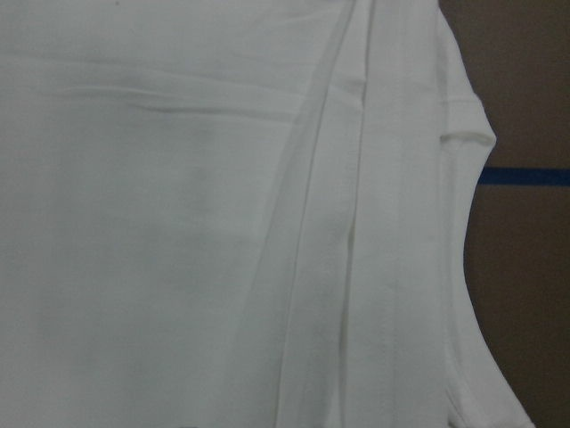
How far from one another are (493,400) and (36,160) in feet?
0.85

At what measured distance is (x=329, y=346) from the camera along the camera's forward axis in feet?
0.64

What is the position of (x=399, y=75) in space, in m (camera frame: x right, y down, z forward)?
(0.063, -0.077, 0.231)

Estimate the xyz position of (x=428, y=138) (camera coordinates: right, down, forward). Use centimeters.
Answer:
(7.7, -4.0, 22.3)

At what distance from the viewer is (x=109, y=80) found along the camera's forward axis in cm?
23.2

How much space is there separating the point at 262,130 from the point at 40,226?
0.410ft

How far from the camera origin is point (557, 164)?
0.22 meters

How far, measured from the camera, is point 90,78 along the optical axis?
0.23 m

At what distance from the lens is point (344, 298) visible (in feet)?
0.66

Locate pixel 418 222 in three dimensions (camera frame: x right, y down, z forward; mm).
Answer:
(68, 5, 211)

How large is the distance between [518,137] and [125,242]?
0.718 feet

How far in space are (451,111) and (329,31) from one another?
0.08 meters

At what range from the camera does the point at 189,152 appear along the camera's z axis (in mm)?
222

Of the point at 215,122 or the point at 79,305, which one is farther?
the point at 215,122

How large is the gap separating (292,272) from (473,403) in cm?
10.3

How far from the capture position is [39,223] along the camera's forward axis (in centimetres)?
21.1

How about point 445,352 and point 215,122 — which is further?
point 215,122

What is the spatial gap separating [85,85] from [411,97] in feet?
0.60

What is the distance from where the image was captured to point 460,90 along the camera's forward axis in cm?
23.3

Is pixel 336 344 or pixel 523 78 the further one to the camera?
pixel 523 78

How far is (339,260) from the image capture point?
8.05 inches
